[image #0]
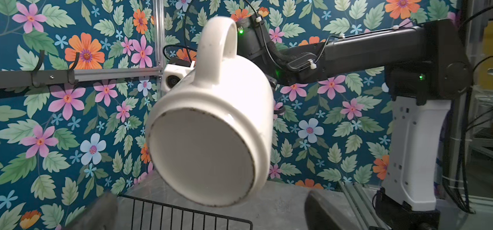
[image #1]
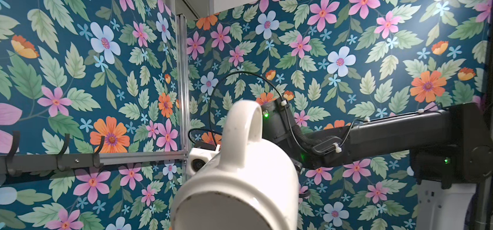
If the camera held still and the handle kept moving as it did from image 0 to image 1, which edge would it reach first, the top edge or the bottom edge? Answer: the bottom edge
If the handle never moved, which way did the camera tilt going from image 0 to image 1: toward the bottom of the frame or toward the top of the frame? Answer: toward the top of the frame
